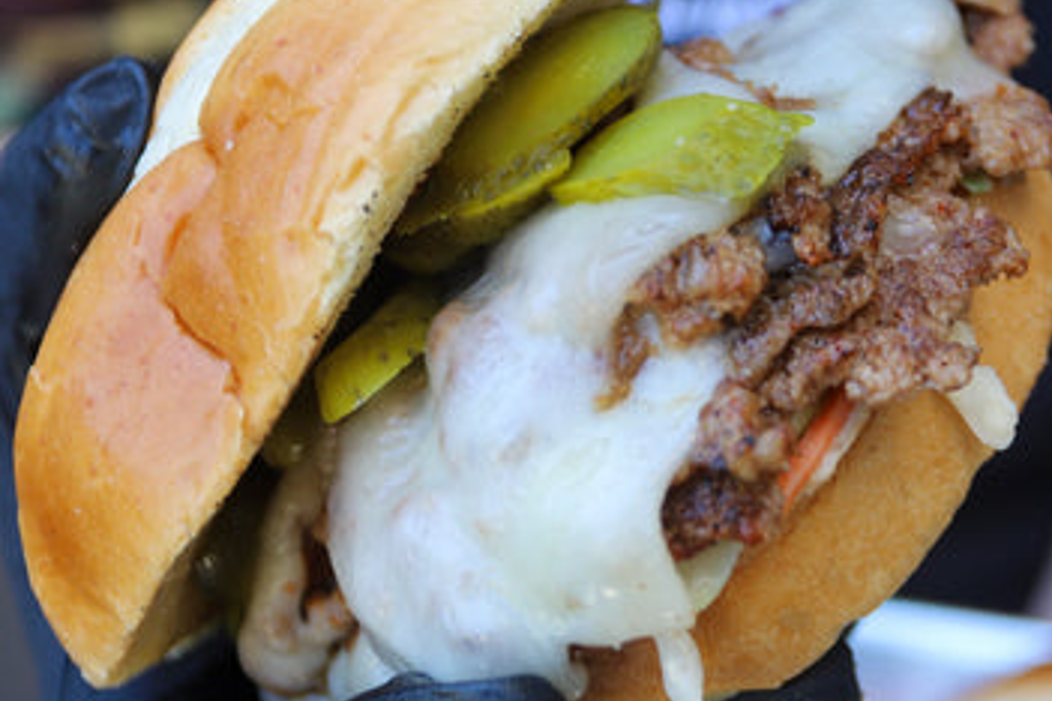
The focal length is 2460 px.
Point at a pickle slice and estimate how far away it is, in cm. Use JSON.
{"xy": [540, 109], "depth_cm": 29.3}
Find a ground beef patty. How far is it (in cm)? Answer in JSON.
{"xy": [843, 274], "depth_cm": 29.6}
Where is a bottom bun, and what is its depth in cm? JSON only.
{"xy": [828, 531], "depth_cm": 30.1}
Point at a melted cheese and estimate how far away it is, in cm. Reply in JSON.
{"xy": [523, 384], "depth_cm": 29.3}
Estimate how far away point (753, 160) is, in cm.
29.1
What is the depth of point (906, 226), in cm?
30.4
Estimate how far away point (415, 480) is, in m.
0.30
